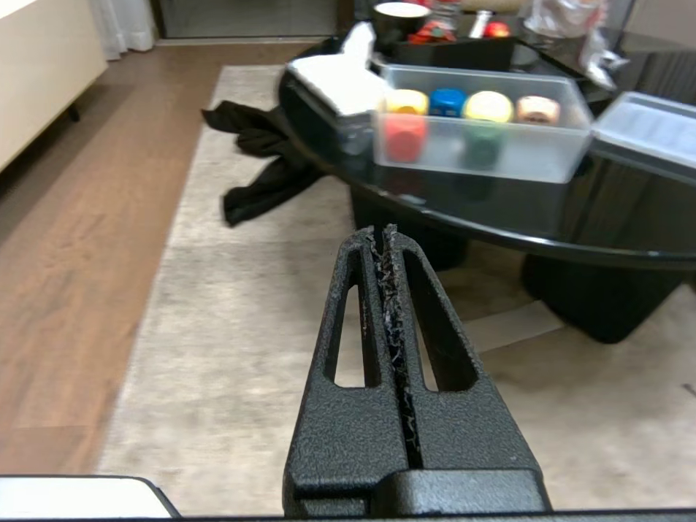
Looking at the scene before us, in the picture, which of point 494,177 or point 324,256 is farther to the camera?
point 324,256

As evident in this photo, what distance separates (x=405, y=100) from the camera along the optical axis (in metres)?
0.660

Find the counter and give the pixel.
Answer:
[630, 217]

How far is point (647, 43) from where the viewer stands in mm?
1036

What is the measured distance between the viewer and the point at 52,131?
1561 mm

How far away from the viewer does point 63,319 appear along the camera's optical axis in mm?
960

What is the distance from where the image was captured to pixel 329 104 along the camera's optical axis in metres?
0.739

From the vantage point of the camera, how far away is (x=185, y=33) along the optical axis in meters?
2.305

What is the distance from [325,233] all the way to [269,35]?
1.578 meters

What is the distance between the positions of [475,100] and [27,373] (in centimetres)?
89.6

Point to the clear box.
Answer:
(484, 148)

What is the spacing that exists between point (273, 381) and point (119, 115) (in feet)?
4.164

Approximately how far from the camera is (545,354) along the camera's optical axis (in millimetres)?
914

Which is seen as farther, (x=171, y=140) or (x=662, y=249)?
(x=171, y=140)

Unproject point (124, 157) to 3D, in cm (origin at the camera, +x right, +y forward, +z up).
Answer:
(-68.0, 144.5, 31.7)

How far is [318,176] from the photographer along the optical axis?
53.19 inches

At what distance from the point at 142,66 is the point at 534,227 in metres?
2.000

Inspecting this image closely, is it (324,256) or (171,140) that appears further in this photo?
(171,140)

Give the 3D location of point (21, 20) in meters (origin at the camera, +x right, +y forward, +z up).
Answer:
(-0.871, 1.249, 0.643)
